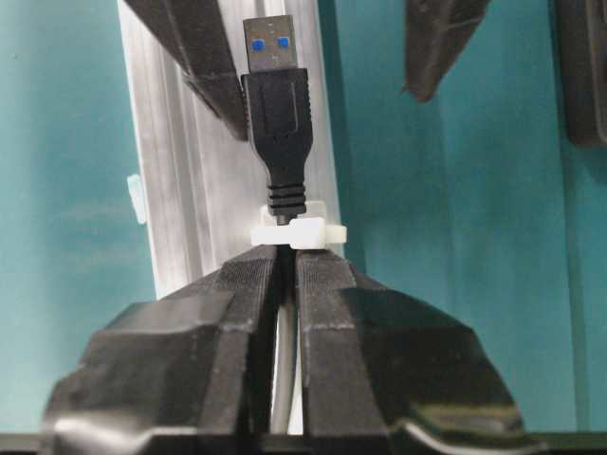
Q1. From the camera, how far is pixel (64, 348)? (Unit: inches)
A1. 8.6

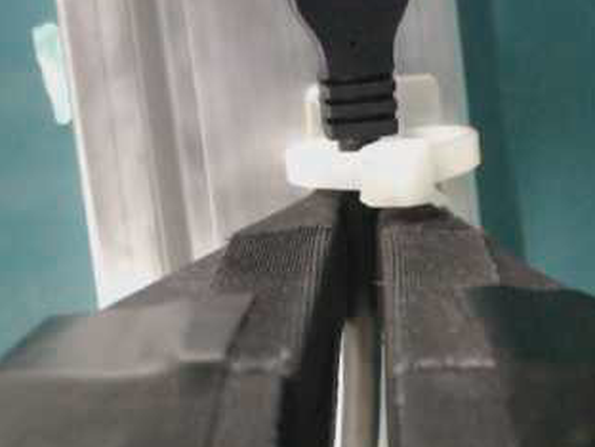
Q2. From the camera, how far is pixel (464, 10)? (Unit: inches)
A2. 8.5

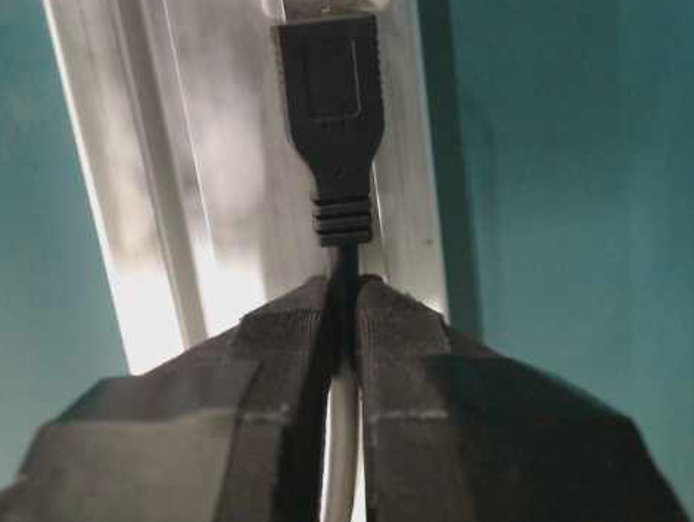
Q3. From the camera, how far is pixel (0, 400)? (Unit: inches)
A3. 8.2

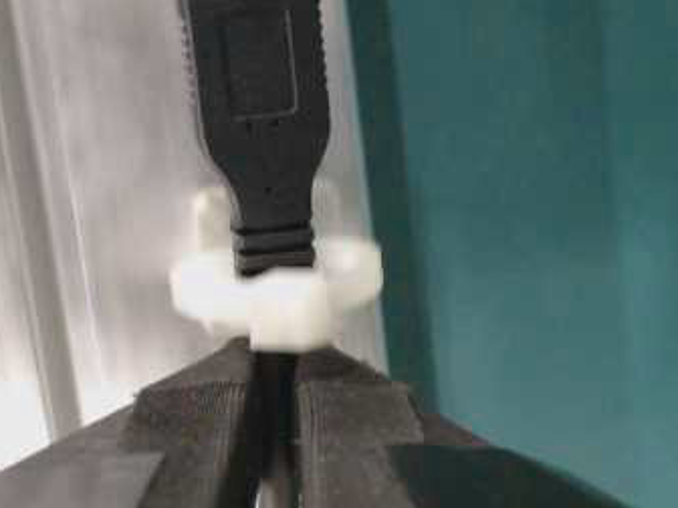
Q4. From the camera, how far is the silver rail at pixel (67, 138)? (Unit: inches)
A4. 7.2

